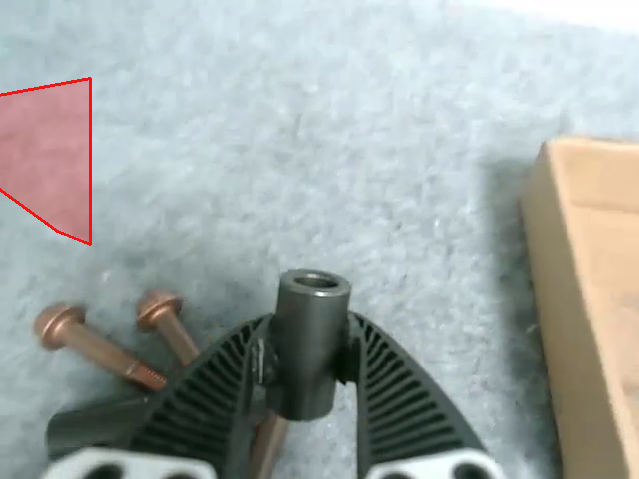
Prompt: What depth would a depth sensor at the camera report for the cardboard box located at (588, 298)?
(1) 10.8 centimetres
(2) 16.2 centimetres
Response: (2) 16.2 centimetres

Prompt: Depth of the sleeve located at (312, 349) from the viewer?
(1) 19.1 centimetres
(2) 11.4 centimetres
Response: (2) 11.4 centimetres

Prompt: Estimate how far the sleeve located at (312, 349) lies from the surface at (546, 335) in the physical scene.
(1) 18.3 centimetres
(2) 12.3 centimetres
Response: (2) 12.3 centimetres

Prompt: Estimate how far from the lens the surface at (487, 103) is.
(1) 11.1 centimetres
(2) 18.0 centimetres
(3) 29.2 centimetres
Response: (3) 29.2 centimetres

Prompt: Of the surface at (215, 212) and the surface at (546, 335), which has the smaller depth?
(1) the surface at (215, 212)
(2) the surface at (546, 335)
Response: (2) the surface at (546, 335)

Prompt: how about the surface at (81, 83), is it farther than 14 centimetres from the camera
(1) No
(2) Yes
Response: (2) Yes

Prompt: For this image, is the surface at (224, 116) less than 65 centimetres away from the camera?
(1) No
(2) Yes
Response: (2) Yes

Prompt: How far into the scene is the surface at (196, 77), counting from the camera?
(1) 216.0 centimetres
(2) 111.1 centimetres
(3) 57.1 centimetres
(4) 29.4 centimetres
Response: (4) 29.4 centimetres

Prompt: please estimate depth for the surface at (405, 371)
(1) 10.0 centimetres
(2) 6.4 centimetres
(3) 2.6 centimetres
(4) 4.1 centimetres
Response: (1) 10.0 centimetres

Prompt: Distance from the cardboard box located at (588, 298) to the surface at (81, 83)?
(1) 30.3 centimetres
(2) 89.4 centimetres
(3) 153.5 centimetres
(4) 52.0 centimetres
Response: (1) 30.3 centimetres

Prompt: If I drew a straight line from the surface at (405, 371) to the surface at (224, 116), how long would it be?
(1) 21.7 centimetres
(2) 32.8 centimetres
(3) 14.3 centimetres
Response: (1) 21.7 centimetres

